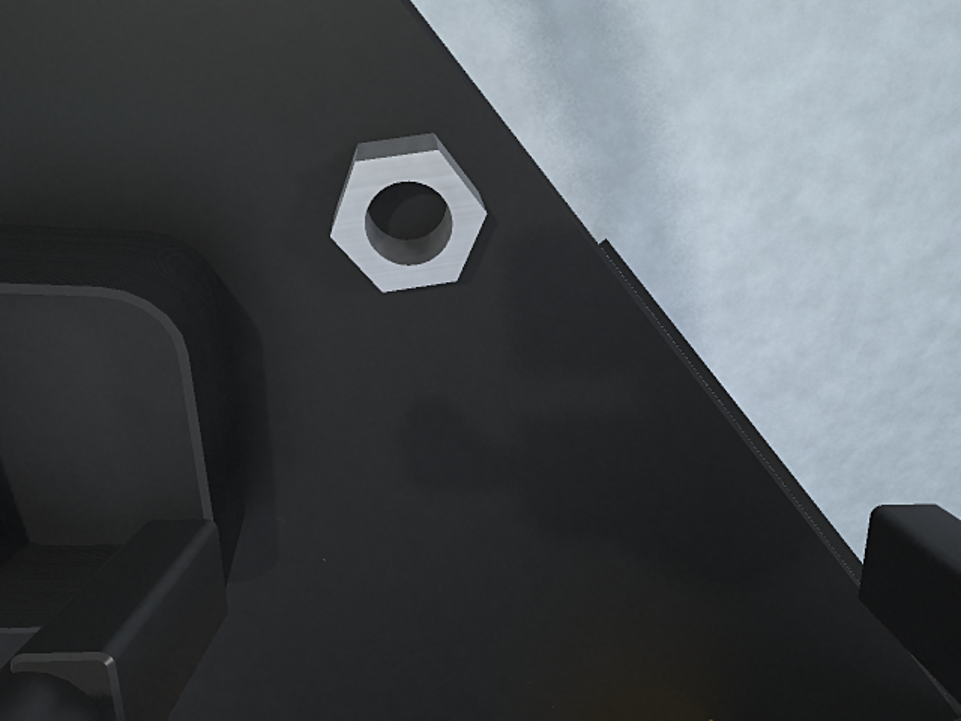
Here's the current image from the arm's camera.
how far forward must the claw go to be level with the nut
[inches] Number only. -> 4.6
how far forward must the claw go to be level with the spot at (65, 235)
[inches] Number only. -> 4.4
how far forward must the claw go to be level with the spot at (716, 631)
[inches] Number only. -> 8.3
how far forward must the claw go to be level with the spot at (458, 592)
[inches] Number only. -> 7.2
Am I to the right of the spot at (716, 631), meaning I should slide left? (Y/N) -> N
